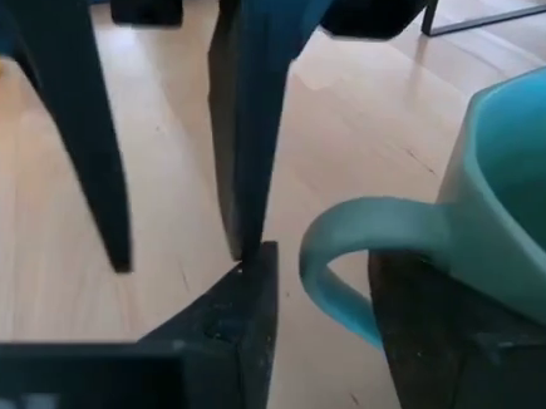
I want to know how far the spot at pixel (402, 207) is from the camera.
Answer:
8.9 cm
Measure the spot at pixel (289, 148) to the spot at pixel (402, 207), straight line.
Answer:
15.7 cm
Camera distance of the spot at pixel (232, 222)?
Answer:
8.7 cm
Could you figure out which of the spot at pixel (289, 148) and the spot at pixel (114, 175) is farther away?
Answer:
the spot at pixel (289, 148)
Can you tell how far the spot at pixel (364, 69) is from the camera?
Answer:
31.1 cm
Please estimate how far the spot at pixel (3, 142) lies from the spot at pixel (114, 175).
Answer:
22.9 cm
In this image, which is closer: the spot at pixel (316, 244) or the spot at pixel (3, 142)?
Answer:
the spot at pixel (316, 244)
